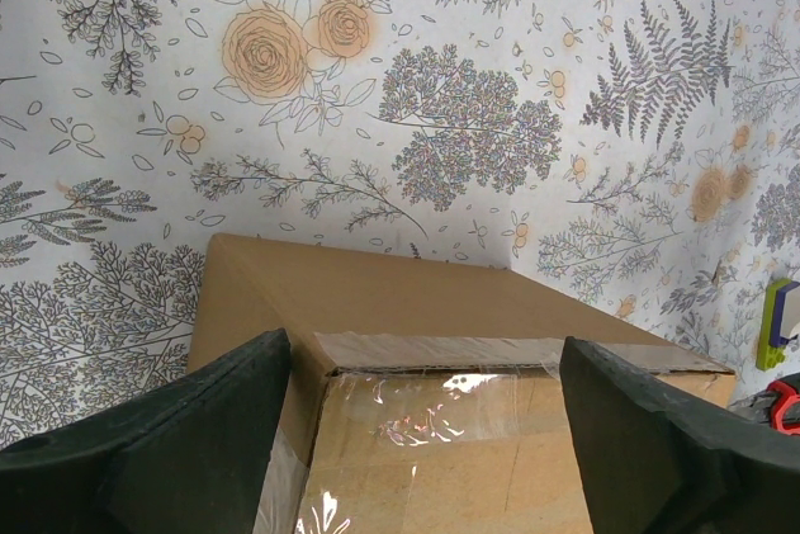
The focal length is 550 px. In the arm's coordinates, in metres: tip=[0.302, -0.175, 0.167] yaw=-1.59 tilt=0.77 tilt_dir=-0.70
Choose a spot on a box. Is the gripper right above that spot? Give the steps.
Box: pixel (402, 324)
Going straight down, the gripper lands at: (382, 319)
Error right in the image ≈ 0.010 m
Error up in the image ≈ -0.006 m
Image right, in the arm's axes = (cos(yaw), sin(yaw)) = (cos(-1.59), sin(-1.59)) = (-0.019, -1.000)
Image up, in the arm's axes = (-sin(yaw), cos(yaw)) = (1.000, -0.019)
Move = error right × image right + error up × image up = 0.010 × (-0.019, -1.000) + (-0.006) × (1.000, -0.019) = (-0.006, -0.010) m
New position = tip + move = (0.302, -0.175) + (-0.006, -0.010) = (0.296, -0.185) m
Distance to move = √((-0.006)² + (-0.010)²) = 0.012 m
Lined up (within 0.02 m)? 0.012 < 0.02, so yes
